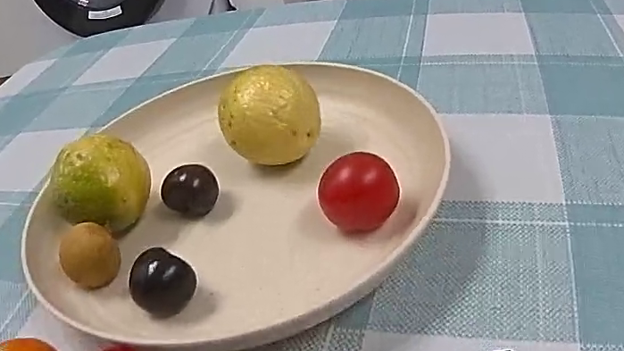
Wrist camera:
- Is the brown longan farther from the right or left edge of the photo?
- Right
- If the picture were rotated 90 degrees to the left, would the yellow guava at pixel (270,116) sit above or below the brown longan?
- Above
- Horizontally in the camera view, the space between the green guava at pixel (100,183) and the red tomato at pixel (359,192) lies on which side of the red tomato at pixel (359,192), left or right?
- Left
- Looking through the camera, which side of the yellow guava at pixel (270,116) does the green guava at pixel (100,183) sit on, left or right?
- Left
